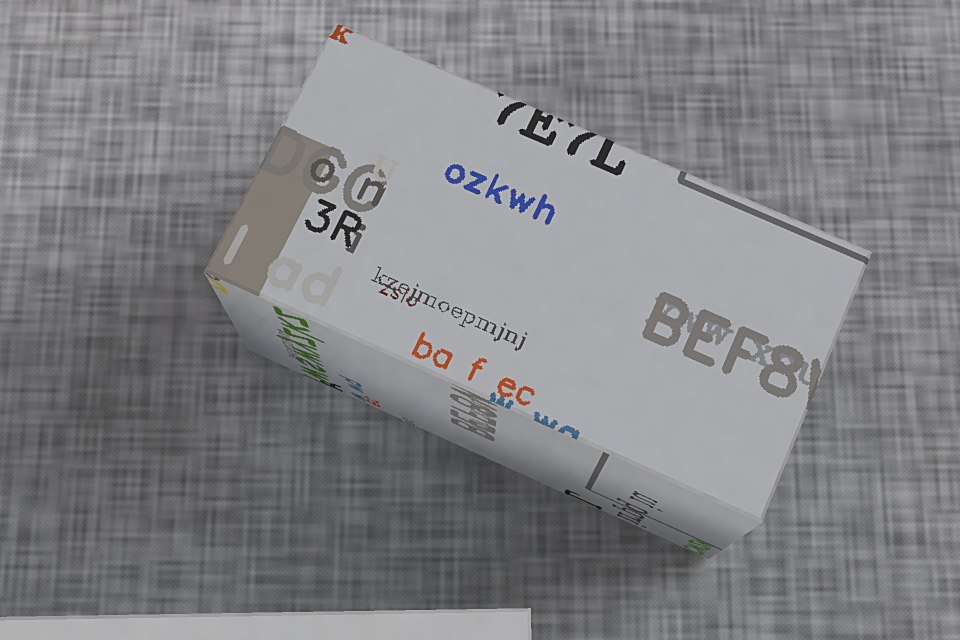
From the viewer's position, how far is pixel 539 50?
440 mm

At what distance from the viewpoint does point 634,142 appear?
0.43m

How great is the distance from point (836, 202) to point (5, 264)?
236mm

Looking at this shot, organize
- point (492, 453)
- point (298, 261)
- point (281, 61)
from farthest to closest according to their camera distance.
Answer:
1. point (281, 61)
2. point (492, 453)
3. point (298, 261)

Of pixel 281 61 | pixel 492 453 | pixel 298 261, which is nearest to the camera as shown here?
pixel 298 261

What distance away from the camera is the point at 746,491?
1.086 ft

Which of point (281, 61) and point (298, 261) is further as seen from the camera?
point (281, 61)

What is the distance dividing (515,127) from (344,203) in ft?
0.14

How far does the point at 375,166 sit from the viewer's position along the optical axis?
35.0 centimetres

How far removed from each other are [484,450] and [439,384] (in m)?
0.06

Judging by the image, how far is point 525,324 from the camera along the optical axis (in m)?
0.34

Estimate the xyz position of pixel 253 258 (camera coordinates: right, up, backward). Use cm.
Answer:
(-5.2, 1.4, -34.4)

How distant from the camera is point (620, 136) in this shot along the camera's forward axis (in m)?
0.43

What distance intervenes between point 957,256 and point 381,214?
0.18m

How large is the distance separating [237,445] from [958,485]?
19.7 cm

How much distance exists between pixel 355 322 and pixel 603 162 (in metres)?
0.07

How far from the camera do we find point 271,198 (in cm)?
34.8

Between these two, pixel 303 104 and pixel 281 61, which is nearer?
pixel 303 104

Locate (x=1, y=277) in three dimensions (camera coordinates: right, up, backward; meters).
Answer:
(-0.134, 0.012, -0.420)

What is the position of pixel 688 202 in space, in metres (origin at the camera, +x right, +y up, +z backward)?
(0.049, 0.027, -0.349)

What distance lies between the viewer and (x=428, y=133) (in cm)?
35.3

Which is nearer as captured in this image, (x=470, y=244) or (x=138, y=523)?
(x=470, y=244)

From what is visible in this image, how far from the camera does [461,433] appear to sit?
1.279 feet
